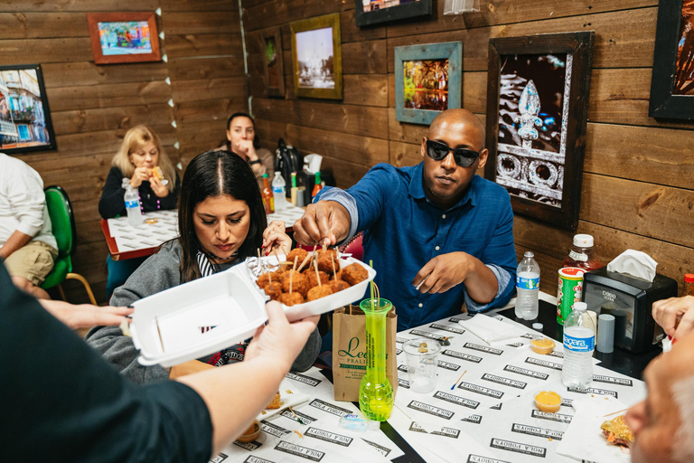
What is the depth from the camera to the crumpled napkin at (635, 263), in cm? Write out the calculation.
Edge pixels: (607, 263), (655, 276)
Real size across the view ~ 18.7 cm
Size in pixels = sqrt((655 - 607)**2 + (276 - 263)**2) = 50 px
Focal length ~ 520 px
Distance from the camera = focal length * real size / size in pixels = 520 * 18.7 / 50 = 194.5 cm
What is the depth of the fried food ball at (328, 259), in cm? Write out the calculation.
Edge pixels: (329, 249), (329, 274)
Real size across the view ~ 7.1 cm
Size in pixels = 274 - 249 = 25 px
Distance from the camera = focal length * real size / size in pixels = 520 * 7.1 / 25 = 147.7 cm
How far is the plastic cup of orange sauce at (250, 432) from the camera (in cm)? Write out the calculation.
Edge pixels: (238, 441), (258, 422)
Real size across the view ~ 7.3 cm
Size in pixels = sqrt((258 - 238)**2 + (441 - 422)**2) = 28 px
Distance from the camera = focal length * real size / size in pixels = 520 * 7.3 / 28 = 135.6 cm
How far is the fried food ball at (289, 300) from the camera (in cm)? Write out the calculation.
Edge pixels: (278, 300), (304, 298)
Real size across the view ~ 6.1 cm
Size in pixels = sqrt((304 - 278)**2 + (300 - 298)**2) = 26 px
Distance from the camera = focal length * real size / size in pixels = 520 * 6.1 / 26 = 122.0 cm
